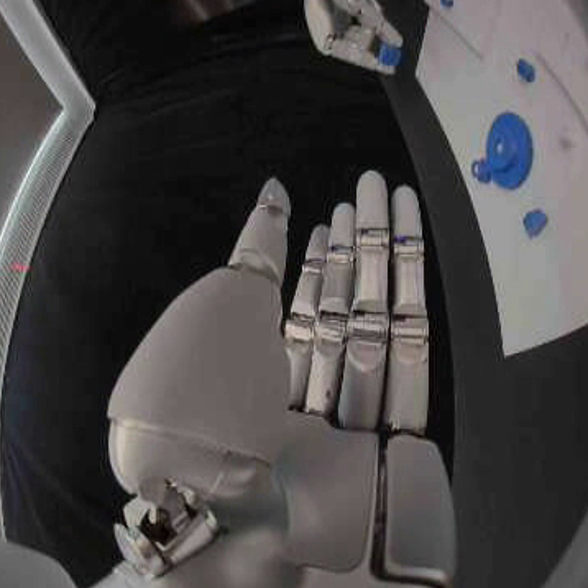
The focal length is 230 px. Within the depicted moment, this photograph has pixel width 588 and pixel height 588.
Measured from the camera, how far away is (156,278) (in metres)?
0.616

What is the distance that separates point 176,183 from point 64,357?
69.4 cm

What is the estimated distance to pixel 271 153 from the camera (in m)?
0.719

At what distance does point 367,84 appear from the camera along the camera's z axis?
0.755 m

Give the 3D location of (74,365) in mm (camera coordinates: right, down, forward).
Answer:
(-757, 218, 535)

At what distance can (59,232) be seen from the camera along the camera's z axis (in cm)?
70.9

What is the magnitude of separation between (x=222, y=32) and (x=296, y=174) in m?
0.928

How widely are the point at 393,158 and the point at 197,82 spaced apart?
1042mm

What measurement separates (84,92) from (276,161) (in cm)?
186.3

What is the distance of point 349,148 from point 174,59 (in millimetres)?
1242

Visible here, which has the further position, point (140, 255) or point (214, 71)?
point (214, 71)

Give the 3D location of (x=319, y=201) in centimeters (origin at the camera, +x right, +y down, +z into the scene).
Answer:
(7.9, -21.7, 64.5)

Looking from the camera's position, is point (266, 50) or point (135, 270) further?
point (266, 50)

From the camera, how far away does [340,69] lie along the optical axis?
0.791 m

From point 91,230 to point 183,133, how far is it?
53.6 cm

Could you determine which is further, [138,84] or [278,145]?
[138,84]

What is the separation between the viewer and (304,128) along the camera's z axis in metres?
0.743

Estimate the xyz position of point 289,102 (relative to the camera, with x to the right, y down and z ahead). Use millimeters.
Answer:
(1, -625, 799)

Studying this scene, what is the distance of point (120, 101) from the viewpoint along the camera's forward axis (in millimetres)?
1031

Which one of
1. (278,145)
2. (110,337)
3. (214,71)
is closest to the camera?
(110,337)

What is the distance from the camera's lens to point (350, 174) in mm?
659

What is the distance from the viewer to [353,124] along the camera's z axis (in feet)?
2.411

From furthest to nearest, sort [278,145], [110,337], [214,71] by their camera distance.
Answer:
[214,71] → [278,145] → [110,337]
